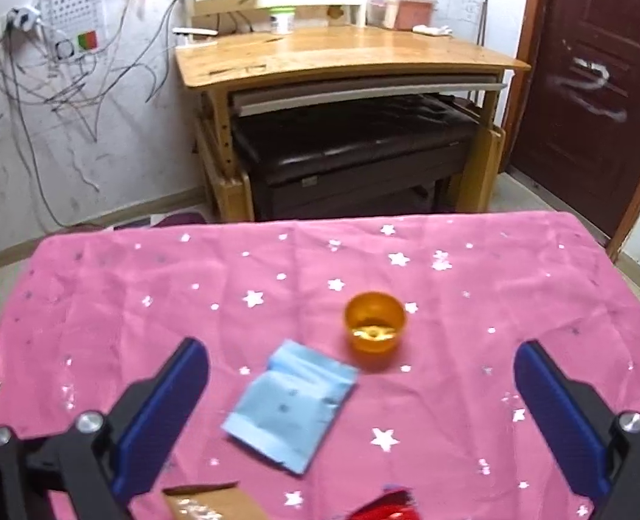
Which one is less deep in the scene, point (261,241) or point (249,153)? point (261,241)
Estimate the real-world distance between point (539,249) and point (249,153). Answer in centimeters. Leave out the unit. 89.3
Camera-to-point (191,166) range in centimeters? Leave out the unit. 152.9
From the camera's point of view, which is nearer: point (580,186) or point (539,249)? point (539,249)
Which would the camera see as farther away: point (435,248) or point (554,50)? point (554,50)
How far is point (191,166) away from point (435,248) in centimeters? Leave out the unit. 143.8
